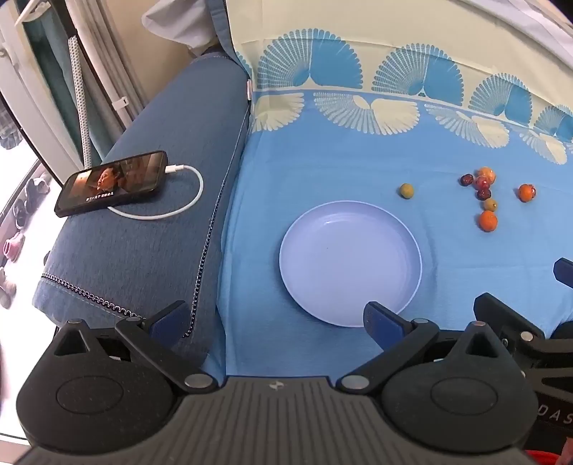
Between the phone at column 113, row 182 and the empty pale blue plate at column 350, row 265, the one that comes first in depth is the phone.
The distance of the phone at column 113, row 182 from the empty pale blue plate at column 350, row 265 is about 33.3 centimetres.
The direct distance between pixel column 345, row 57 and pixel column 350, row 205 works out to 41.4 centimetres.
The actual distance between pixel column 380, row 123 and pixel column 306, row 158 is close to 22.0 centimetres.
